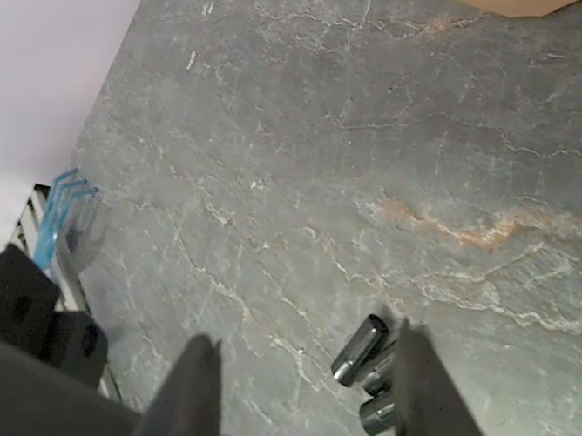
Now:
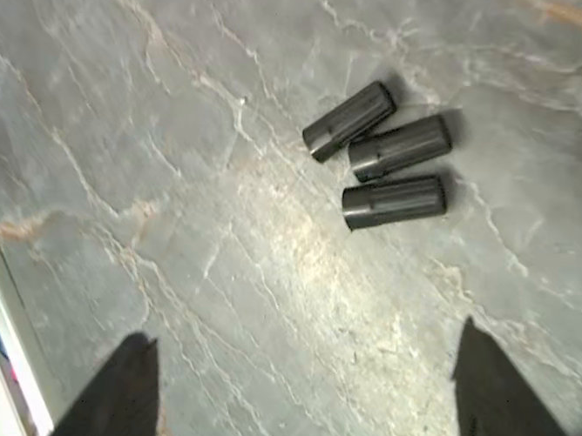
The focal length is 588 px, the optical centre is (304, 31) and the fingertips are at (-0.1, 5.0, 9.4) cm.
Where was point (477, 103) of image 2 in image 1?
[434, 317]
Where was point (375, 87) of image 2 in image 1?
[369, 320]
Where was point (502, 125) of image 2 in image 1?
[452, 329]
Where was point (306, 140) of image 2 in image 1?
[334, 370]
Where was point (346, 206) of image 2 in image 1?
[363, 417]
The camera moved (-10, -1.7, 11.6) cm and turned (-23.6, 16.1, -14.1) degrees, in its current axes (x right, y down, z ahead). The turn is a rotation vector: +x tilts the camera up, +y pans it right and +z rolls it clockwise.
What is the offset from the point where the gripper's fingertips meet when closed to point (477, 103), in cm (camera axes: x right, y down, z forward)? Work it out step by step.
Same point in image 1: (434, 317)
Lens distortion: small
With the camera's turn undone = (434, 317) rotated by (23.6, -16.1, 14.1) degrees = (224, 55)
Parallax in x = 224 - 477 = -253 px
Pixels from centre = 224 - 304 = -80 px
Depth = (focal length × move right - pixels from centre × move ahead) / parallax = (588 × (-10) - (-80) × 11.6) / (-253) = (-5880 - (-928)) / (-253) = -4952 / (-253) = 19.6 cm
Right of the camera = (x - centre x) × depth / focal length = (477 - 304) × 19.6 / 588 = 5.8 cm
Down from the camera = (y - centre y) × depth / focal length = (103 - 31) × 19.6 / 588 = 2.4 cm
From the fingertips = (right, down, depth) - fingertips = (5.8, 2.4, 19.6) - (-0.1, 5.0, 9.4) = (5.9, -2.6, 10.2) cm
Between the fingers? no
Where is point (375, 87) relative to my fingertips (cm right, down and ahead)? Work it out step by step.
Same point in image 1: (369, 320)
Lens distortion: small
With the camera's turn undone = (369, 320) rotated by (23.6, -16.1, 14.1) degrees = (165, 48)
Parallax in x = 165 - 375 = -210 px
Pixels from centre = 165 - 304 = -139 px
Depth = (focal length × move right - pixels from centre × move ahead) / parallax = (588 × (-10) - (-139) × 11.6) / (-210) = (-5880 - (-1612.4)) / (-210) = -4267.6 / (-210) = 20.3 cm
Right of the camera = (x - centre x) × depth / focal length = (375 - 304) × 20.3 / 588 = 2.5 cm
Down from the camera = (y - centre y) × depth / focal length = (87 - 31) × 20.3 / 588 = 1.9 cm
From the fingertips = (right, down, depth) - fingertips = (2.5, 1.9, 20.3) - (-0.1, 5.0, 9.4) = (2.6, -3.1, 10.9) cm
Between the fingers? no
